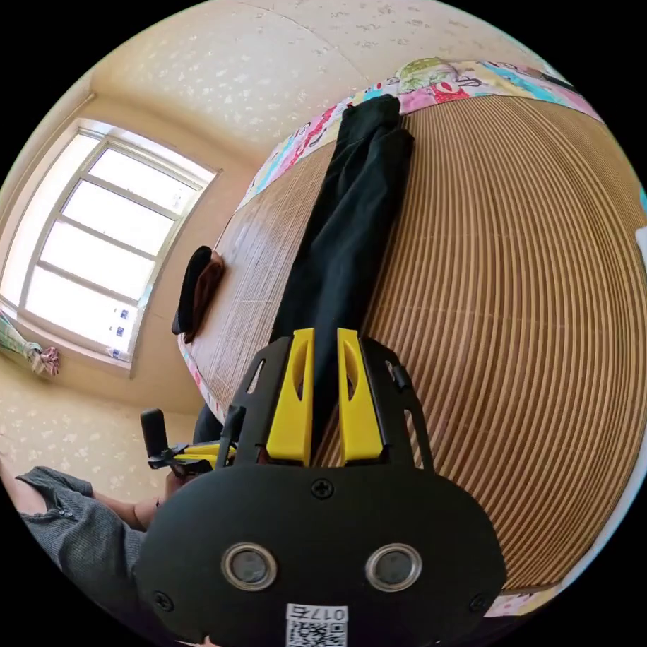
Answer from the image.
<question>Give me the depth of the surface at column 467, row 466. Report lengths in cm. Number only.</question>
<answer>9.7</answer>
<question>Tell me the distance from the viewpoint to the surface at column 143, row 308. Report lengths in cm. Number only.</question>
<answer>115.2</answer>
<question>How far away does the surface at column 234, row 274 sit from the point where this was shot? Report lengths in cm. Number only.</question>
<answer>58.0</answer>
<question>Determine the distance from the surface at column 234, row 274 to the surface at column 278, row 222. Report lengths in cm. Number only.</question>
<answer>22.0</answer>
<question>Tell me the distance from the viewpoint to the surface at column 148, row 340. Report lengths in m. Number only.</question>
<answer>1.191</answer>
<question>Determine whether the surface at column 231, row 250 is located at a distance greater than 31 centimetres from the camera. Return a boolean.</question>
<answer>true</answer>
